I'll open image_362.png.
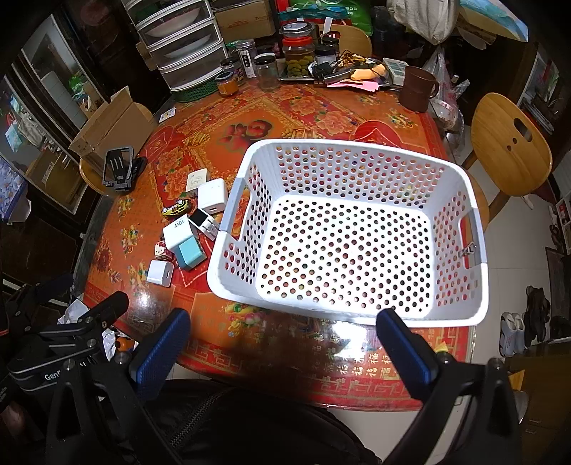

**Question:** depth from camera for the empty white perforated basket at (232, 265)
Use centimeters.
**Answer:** 25.3

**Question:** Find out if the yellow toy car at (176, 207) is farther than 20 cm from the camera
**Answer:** Yes.

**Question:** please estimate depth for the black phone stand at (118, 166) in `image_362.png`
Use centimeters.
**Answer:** 44.7

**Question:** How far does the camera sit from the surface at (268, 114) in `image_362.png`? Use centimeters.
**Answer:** 49.6

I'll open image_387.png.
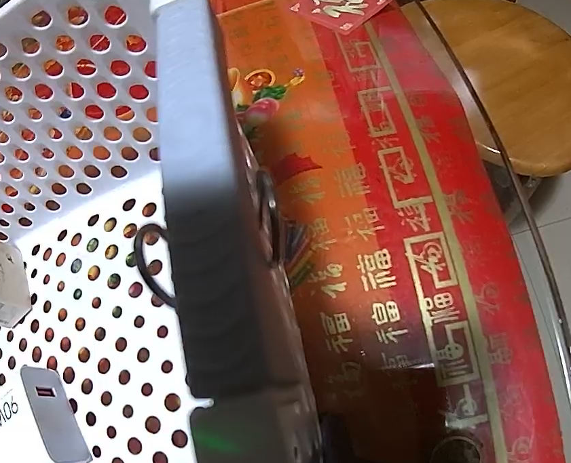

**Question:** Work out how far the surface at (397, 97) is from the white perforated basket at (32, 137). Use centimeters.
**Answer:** 18.1

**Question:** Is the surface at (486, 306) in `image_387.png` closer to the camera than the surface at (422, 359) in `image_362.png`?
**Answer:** No.

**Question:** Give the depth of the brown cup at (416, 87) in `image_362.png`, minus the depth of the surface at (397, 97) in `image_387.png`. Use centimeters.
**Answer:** 17.1

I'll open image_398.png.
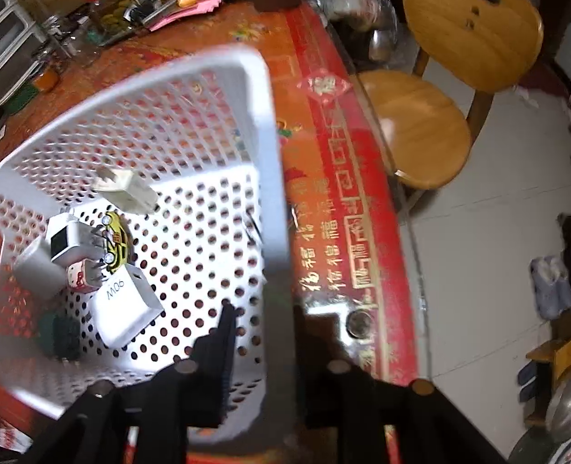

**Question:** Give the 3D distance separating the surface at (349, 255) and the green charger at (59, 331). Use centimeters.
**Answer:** 29.7

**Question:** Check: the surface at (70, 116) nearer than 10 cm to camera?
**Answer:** No.

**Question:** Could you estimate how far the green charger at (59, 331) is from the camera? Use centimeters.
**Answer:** 20.3

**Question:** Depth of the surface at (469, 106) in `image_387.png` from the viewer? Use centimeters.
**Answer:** 19.7

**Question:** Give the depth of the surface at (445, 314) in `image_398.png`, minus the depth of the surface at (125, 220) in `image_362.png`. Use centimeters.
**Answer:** 44.8

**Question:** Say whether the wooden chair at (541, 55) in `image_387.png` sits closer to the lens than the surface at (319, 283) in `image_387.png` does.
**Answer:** No.

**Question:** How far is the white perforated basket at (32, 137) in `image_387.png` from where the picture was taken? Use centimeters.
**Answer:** 17.1

